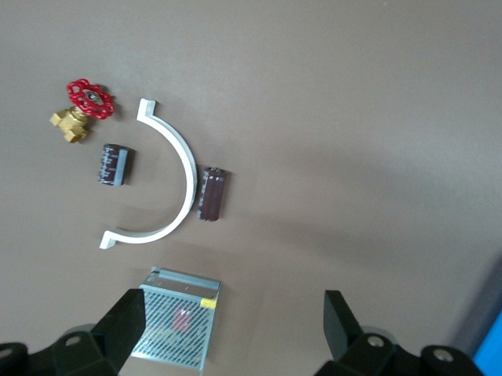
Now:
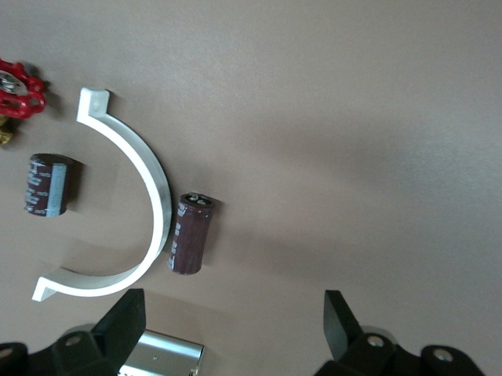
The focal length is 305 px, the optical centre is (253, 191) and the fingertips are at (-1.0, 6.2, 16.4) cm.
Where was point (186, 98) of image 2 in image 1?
[206, 103]
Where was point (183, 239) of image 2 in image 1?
[207, 195]
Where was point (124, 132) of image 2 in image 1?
[166, 127]
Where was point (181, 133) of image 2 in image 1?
[203, 127]
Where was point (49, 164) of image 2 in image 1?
[117, 149]
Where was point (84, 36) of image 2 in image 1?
[139, 66]
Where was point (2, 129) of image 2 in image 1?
[83, 128]
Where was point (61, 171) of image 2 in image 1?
[124, 154]
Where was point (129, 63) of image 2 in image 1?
[168, 82]
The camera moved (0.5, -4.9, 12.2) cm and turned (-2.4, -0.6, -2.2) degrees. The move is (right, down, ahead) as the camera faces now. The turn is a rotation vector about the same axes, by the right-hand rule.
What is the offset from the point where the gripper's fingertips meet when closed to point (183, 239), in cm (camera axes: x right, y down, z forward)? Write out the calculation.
Match in image 1: (207, 195)
Lens distortion: small
With the camera's turn undone = (207, 195) rotated by (2.4, 0.6, 2.2) degrees = (210, 181)
Shift in y = 181 - 239 = -58 px
Pixels from centre = 181 - 191 = -10 px
Depth = (focal length × move down - pixels from centre × move ahead) / shift = (305 × (-4.9) - (-10) × 12.2) / (-58) = (-1494.5 - (-122)) / (-58) = -1372.5 / (-58) = 23.7 cm
Right of the camera = (x - centre x) × depth / focal length = (183 - 253) × 23.7 / 305 = -5.4 cm
Down from the camera = (y - centre y) × depth / focal length = (239 - 191) × 23.7 / 305 = 3.7 cm
Offset = (right, down, depth) - fingertips = (-5.4, 3.7, 23.7) - (-1.0, 6.2, 16.4) = (-4.4, -2.5, 7.3) cm
Between the fingers? no
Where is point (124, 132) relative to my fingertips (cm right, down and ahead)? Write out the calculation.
Match in image 1: (166, 127)
Lens distortion: small
With the camera's turn undone = (166, 127) rotated by (2.4, 0.6, 2.2) degrees = (171, 110)
Shift in x = 171 - 124 = 47 px
Pixels from centre = 171 - 253 = -82 px
Depth = (focal length × move right - pixels from centre × move ahead) / shift = (305 × 0.5 - (-82) × 12.2) / 47 = (152.5 - (-1000.4)) / 47 = 1152.9 / 47 = 24.5 cm
Right of the camera ≈ -10.5 cm
Down from the camera ≈ -4.8 cm
Offset = (right, down, depth) - fingertips = (-10.5, -4.8, 24.5) - (-1.0, 6.2, 16.4) = (-9.5, -11.0, 8.1) cm
Between the fingers? no
